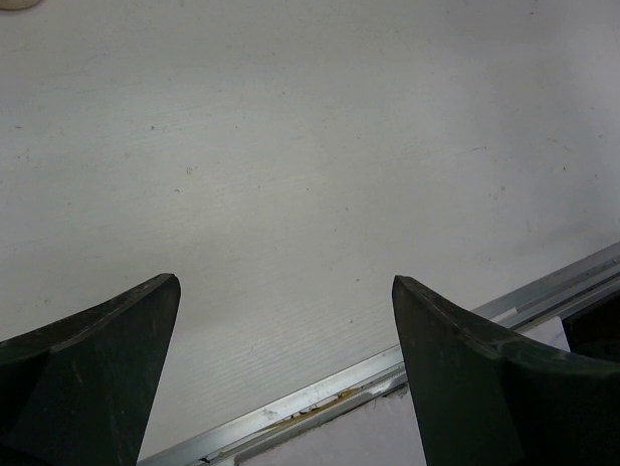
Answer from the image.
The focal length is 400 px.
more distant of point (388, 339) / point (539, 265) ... point (539, 265)
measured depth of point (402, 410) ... 0.353 metres
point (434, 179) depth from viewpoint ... 0.405 metres
